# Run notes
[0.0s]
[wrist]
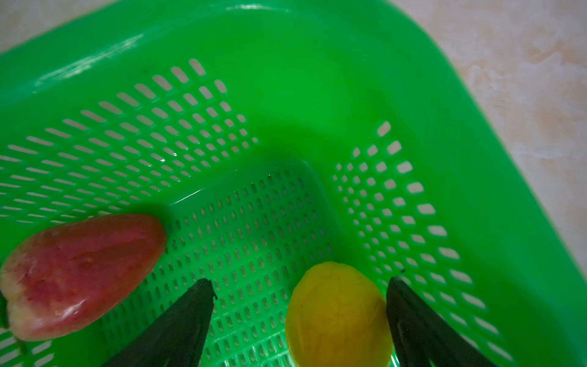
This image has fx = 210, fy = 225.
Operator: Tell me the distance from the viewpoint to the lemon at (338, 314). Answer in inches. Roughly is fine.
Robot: 4 inches
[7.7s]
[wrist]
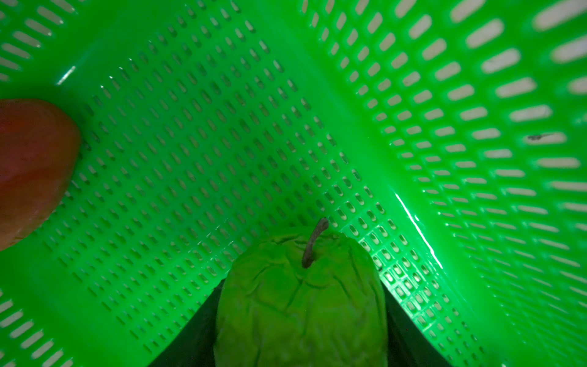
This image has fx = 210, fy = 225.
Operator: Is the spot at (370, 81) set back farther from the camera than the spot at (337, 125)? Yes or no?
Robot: No
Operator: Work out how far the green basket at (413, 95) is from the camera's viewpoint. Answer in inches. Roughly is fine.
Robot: 3 inches
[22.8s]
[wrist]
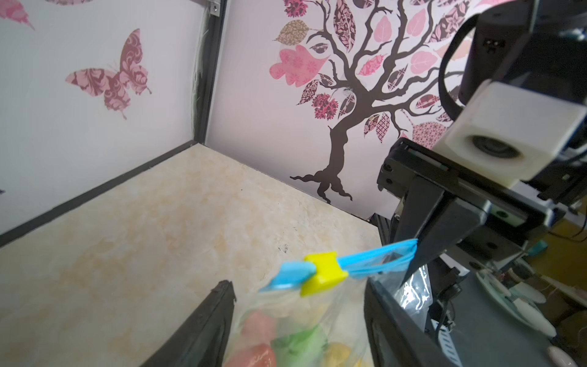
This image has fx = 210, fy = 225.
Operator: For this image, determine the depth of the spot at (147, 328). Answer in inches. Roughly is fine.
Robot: 12 inches
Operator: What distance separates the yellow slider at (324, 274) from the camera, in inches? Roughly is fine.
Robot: 3 inches
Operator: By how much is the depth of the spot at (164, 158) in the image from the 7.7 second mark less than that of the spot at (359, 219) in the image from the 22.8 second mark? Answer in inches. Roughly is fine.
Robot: 24 inches
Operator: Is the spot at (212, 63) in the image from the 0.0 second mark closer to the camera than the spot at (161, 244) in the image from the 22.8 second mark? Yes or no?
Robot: Yes
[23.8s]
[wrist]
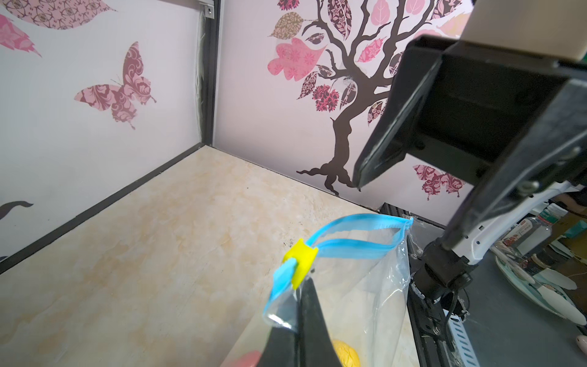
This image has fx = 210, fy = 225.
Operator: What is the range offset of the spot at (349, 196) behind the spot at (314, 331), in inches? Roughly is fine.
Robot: 29 inches
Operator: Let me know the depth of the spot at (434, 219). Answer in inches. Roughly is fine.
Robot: 30 inches
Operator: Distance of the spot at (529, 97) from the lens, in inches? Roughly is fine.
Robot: 4 inches
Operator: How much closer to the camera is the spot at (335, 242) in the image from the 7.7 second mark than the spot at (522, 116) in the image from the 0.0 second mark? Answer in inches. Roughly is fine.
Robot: 3 inches
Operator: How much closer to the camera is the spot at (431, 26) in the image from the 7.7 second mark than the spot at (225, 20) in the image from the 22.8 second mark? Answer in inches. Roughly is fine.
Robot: 22 inches
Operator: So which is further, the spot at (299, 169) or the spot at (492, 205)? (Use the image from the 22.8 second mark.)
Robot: The spot at (299, 169)
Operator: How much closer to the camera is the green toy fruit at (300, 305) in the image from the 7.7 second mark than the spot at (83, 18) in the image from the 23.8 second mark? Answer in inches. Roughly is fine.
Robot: 12 inches
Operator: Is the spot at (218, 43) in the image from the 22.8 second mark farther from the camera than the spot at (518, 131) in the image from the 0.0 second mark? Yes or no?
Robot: Yes
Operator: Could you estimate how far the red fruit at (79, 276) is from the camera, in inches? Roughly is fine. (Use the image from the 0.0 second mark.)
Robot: 4 inches
